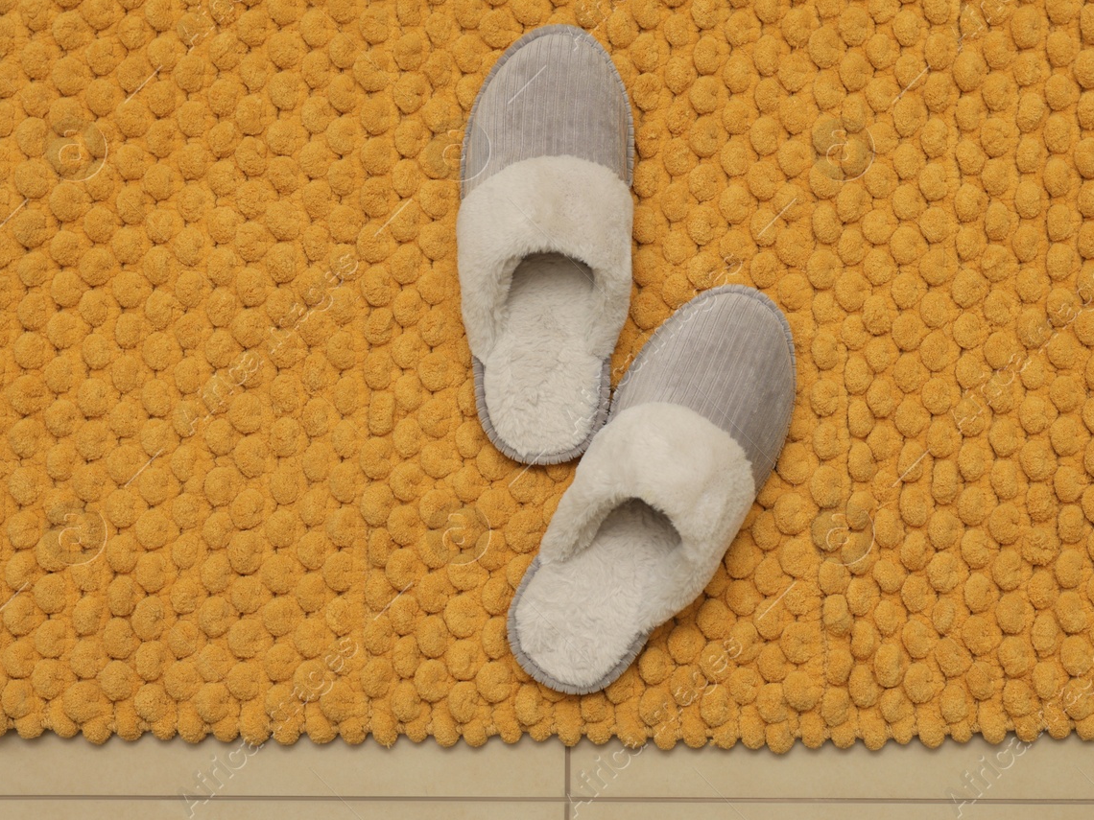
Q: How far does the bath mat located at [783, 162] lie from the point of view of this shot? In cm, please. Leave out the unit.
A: 73.6
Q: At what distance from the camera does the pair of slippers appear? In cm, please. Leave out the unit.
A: 72.0
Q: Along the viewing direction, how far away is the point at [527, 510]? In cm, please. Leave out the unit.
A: 72.9
